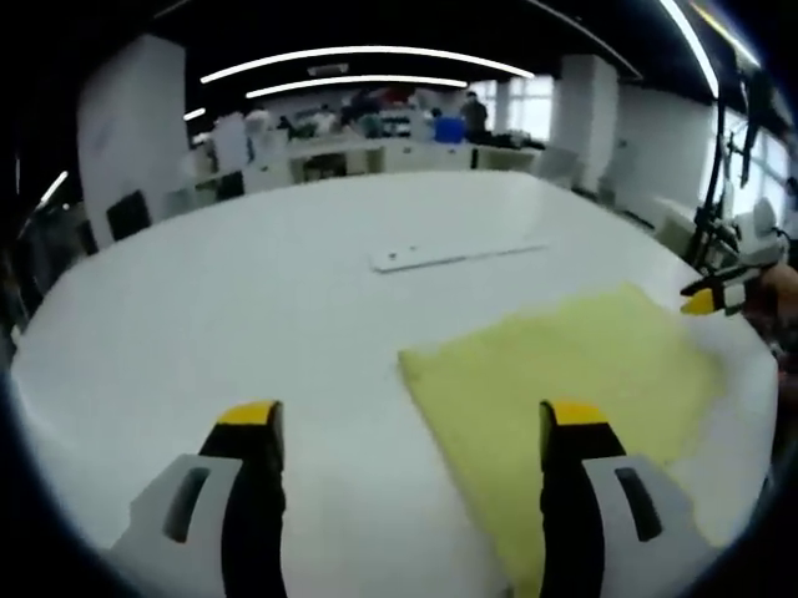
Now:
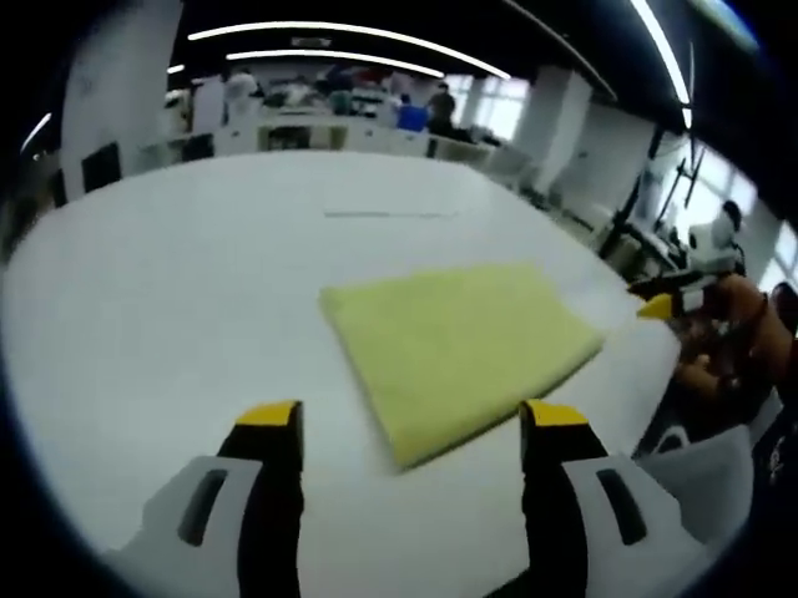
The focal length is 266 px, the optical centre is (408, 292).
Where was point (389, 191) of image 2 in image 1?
[456, 219]
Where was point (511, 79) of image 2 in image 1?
[535, 77]
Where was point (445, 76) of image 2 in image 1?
[469, 85]
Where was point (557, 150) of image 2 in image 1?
[598, 143]
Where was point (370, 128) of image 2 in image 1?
[408, 146]
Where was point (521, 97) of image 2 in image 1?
[549, 94]
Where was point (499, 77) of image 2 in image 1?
[523, 77]
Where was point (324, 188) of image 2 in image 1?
[368, 226]
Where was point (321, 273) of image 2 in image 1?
[382, 403]
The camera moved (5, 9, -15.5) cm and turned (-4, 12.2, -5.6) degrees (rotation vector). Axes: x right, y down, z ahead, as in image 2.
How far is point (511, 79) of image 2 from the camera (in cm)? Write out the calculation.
Match in image 1: (535, 77)
Lens distortion: too large to triangulate
Estimated depth: about 381.6 cm
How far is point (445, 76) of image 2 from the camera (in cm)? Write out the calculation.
Match in image 1: (469, 85)
Lens distortion: too large to triangulate
Estimated depth: about 478.2 cm
